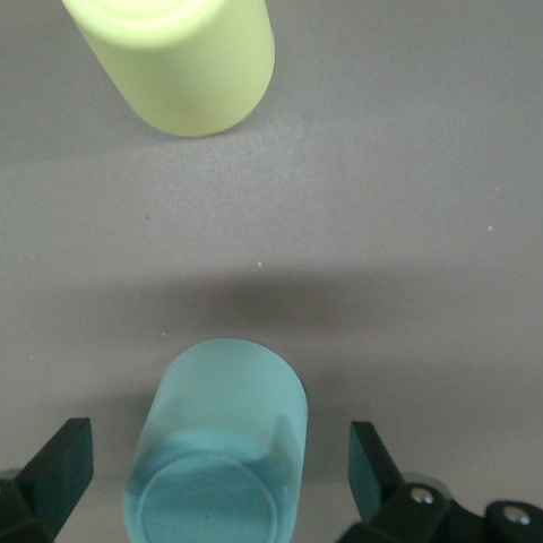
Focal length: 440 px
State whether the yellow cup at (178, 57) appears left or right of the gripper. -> Left
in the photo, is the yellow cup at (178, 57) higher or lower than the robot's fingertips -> Higher
